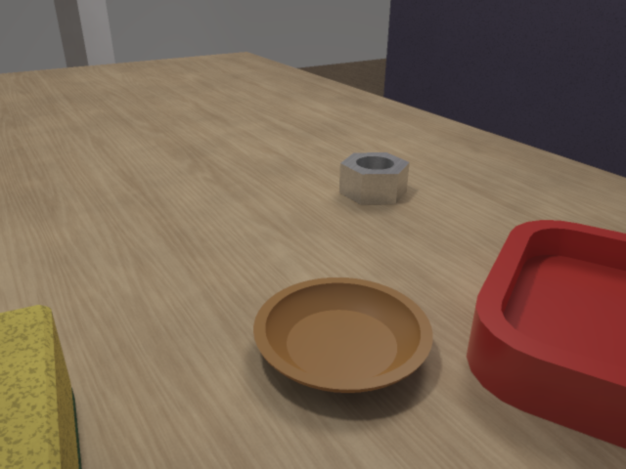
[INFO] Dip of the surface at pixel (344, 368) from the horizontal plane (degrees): 0
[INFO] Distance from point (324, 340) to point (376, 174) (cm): 14
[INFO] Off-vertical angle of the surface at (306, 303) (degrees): 48
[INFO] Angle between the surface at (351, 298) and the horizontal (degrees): 42
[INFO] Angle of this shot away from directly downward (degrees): 62
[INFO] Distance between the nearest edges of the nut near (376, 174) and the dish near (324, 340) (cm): 10
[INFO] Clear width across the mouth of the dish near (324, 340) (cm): 6
